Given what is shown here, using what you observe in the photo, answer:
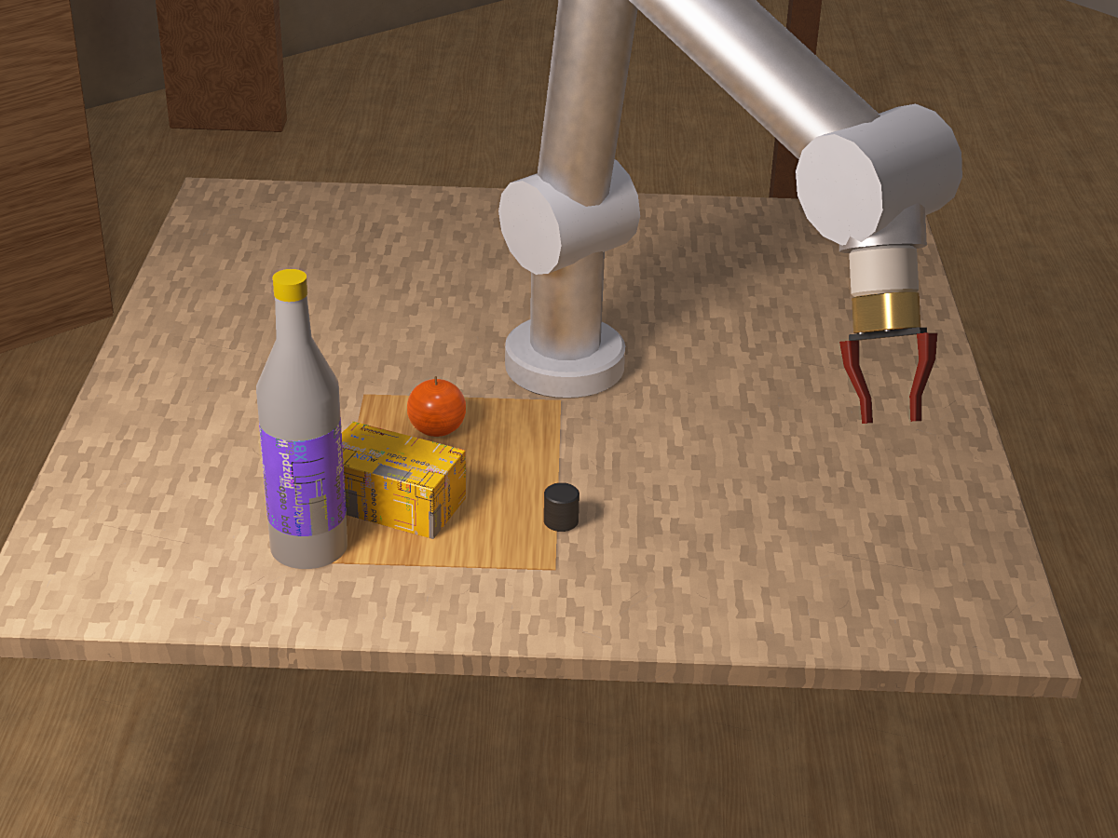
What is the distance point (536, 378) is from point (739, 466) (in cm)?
25.6

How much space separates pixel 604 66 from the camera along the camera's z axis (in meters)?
1.699

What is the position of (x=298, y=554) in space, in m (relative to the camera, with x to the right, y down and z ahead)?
(-0.251, 0.131, 1.633)

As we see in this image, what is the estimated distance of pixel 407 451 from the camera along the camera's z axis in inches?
67.17

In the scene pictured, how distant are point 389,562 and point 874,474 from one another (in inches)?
20.78

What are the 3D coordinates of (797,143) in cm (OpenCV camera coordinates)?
(22.3, -25.6, 157.9)

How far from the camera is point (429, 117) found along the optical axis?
428.4 centimetres

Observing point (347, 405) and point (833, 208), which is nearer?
point (833, 208)

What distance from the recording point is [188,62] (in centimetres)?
409.2

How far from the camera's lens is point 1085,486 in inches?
118.37

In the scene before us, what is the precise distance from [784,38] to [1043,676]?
0.634 metres

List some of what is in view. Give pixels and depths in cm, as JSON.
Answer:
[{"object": "cylinder", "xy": [561, 506], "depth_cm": 168.3}]

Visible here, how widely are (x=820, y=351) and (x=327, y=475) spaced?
68.5cm

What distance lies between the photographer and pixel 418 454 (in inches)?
66.97

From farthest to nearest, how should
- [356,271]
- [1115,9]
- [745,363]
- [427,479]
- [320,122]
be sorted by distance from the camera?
[1115,9], [320,122], [356,271], [745,363], [427,479]

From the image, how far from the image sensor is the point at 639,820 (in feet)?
7.613

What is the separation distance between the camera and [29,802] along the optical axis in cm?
232.2
